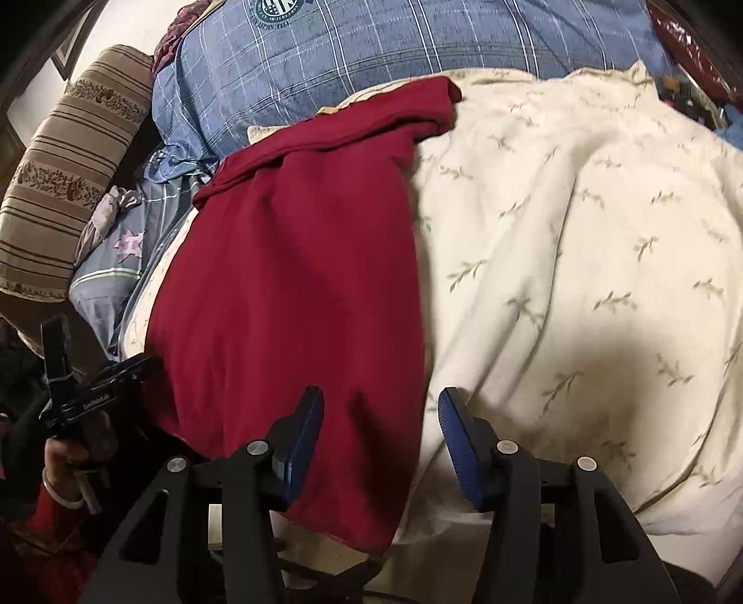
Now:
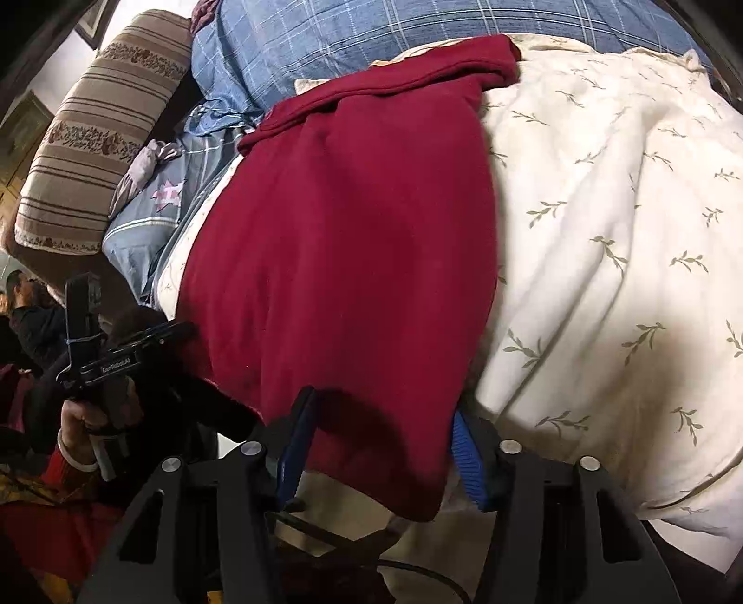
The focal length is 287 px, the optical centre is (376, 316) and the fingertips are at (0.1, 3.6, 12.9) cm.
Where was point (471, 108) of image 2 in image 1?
[399, 169]
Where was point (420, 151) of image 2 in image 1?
[350, 221]
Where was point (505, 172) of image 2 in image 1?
[429, 236]
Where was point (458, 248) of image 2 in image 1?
[381, 321]
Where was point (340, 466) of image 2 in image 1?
[302, 510]
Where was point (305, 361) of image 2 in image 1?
[261, 418]
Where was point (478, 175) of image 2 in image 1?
[402, 243]
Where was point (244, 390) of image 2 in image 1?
[211, 447]
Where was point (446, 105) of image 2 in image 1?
[378, 165]
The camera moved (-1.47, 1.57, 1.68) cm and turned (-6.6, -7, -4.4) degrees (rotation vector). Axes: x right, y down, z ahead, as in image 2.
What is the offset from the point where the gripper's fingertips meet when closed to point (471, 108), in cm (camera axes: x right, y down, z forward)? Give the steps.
Match in image 1: (399, 169)
Lens distortion: too large to triangulate
Depth by eye ≈ 13.1 cm
Right of the camera ≈ 5.7 cm
Down from the camera ≈ -12.5 cm
From the fingertips = (right, down, depth) - fingertips = (5.7, -12.5, 13.1) - (0.1, 3.6, 12.9) = (5.6, -16.1, 0.2) cm
Between the fingers? no
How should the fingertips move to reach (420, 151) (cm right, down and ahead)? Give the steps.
Match in image 1: (350, 221)
Lens distortion: too large to triangulate
Depth by eye ≈ 13.6 cm
Right of the camera ≈ 2.4 cm
Down from the camera ≈ -9.0 cm
From the fingertips = (right, down, depth) - fingertips = (2.4, -9.0, 13.6) - (0.1, 3.6, 12.9) = (2.3, -12.6, 0.7) cm
Between the fingers? no
